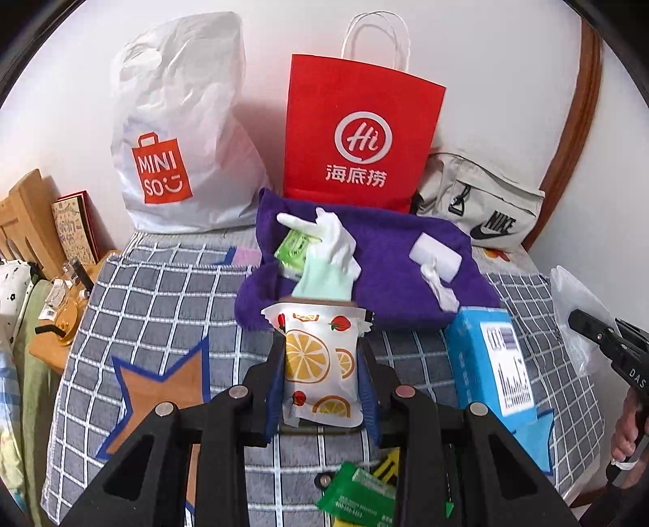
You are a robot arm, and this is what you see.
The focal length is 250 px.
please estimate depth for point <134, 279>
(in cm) The camera is 27.7 cm from point <134, 279>.
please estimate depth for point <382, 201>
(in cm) The camera is 40.1 cm from point <382, 201>.
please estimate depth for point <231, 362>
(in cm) The camera is 23.9 cm from point <231, 362>.
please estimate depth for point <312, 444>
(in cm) The camera is 19.8 cm from point <312, 444>.
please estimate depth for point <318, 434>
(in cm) The camera is 20.6 cm from point <318, 434>.
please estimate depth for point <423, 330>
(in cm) The camera is 29.5 cm from point <423, 330>.
